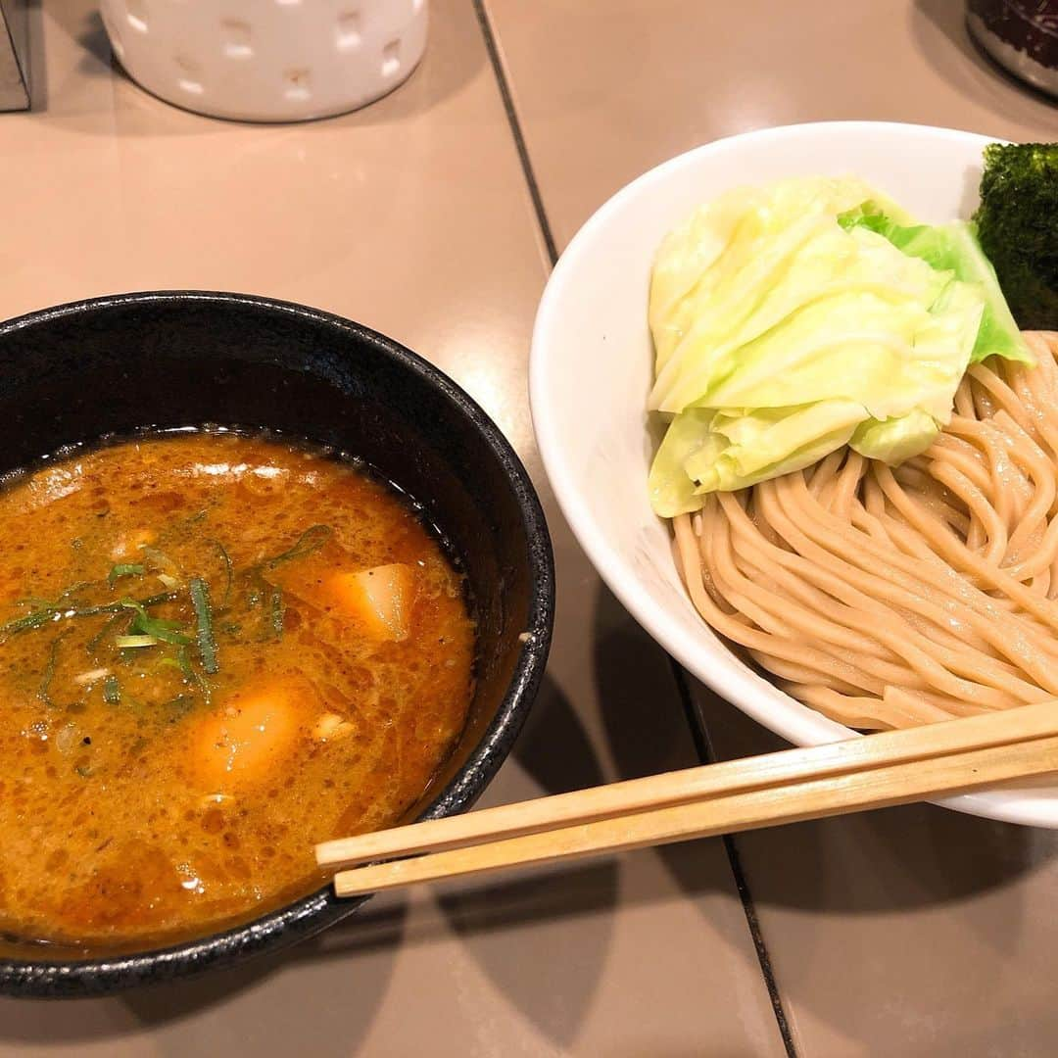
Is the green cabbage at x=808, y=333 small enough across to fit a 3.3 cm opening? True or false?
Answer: false
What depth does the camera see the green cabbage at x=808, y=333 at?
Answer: 36.8 cm
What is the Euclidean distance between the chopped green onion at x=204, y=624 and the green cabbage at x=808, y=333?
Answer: 15.8 cm
